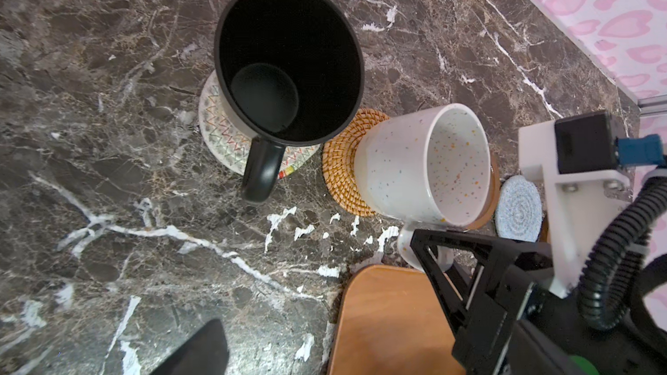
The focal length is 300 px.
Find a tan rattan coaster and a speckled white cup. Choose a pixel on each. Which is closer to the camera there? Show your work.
Tan rattan coaster: at (340, 168), depth: about 29.5 cm
Speckled white cup: at (424, 165), depth: about 20.8 cm
Comparison: 20.8 < 29.5
Answer: speckled white cup
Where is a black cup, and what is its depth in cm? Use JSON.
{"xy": [288, 59], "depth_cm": 24.2}
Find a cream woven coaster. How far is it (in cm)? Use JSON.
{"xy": [219, 132], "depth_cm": 24.0}
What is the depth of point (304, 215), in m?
0.281
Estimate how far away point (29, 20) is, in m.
0.193
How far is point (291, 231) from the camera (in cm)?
27.5
